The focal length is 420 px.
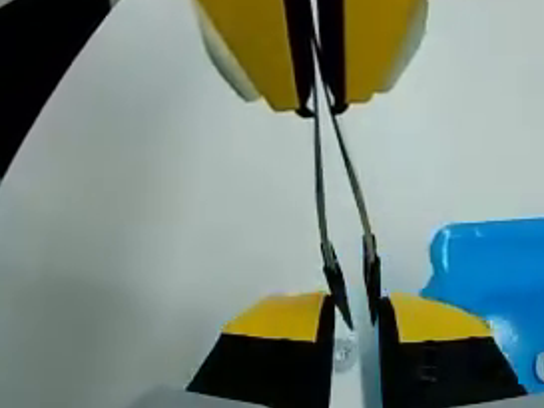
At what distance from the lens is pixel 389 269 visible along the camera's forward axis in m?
0.202

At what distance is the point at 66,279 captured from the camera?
0.646 ft

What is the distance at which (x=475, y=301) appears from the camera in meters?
0.183

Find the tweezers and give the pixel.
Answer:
[321,190]

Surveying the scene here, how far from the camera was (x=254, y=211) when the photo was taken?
22.4cm

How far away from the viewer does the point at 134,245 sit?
8.30 inches

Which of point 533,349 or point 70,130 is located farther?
point 70,130

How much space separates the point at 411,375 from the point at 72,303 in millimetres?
171

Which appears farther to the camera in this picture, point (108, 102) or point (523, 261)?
point (108, 102)

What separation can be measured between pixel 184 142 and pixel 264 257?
94mm

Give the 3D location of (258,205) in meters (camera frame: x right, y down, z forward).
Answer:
(-0.008, 0.001, 0.227)

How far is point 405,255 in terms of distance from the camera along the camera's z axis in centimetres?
20.6

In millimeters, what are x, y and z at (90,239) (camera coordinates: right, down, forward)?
(-97, 23, 212)

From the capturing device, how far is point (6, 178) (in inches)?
9.21

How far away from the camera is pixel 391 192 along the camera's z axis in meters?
0.231

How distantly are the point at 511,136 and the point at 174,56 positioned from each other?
0.260 m

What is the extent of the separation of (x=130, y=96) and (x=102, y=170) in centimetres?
6.9

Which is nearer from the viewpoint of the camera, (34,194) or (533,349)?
(533,349)
